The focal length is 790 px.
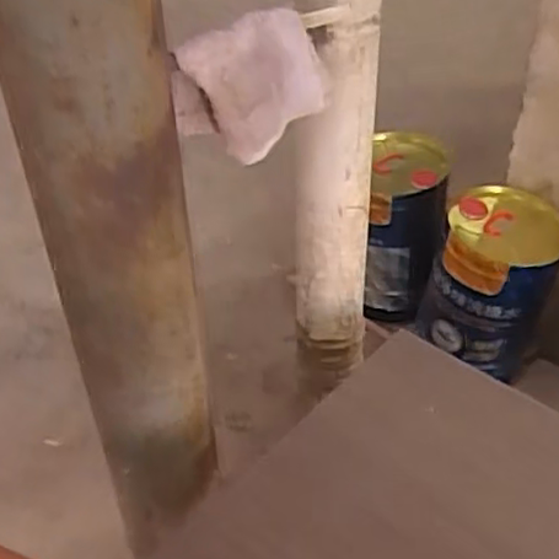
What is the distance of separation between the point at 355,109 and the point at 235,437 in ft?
3.078

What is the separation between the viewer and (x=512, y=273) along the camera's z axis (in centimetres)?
157.8

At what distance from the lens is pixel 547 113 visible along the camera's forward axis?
1570 millimetres

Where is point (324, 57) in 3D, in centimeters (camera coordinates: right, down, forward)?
(5.5, -26.6, 96.7)

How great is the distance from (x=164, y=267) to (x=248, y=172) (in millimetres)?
1268

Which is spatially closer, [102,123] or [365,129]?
[102,123]

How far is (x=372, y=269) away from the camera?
6.330ft

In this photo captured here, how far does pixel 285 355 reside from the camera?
1899 millimetres

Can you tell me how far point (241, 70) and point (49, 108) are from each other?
0.246 m

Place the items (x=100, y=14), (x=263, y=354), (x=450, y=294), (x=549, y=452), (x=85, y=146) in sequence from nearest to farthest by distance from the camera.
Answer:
(x=100, y=14)
(x=85, y=146)
(x=549, y=452)
(x=450, y=294)
(x=263, y=354)

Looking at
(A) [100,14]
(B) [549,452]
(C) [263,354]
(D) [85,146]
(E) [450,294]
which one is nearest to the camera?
(A) [100,14]

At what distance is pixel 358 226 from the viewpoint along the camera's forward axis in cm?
112.9

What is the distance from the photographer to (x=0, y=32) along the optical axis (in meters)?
0.724

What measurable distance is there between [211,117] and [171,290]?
19.8 cm

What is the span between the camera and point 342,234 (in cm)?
113.3

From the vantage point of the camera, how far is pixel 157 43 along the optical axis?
2.505 feet

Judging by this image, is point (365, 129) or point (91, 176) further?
point (365, 129)

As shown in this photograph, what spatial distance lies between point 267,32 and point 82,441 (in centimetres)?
113.9

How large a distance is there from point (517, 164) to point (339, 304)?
75.1 cm

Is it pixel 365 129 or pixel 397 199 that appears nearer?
pixel 365 129

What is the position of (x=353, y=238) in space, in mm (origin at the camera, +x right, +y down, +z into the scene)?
(107, -58, 1148)

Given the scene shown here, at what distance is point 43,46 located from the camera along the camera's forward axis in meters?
0.707

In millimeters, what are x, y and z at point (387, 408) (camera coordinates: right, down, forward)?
(132, 157, 954)
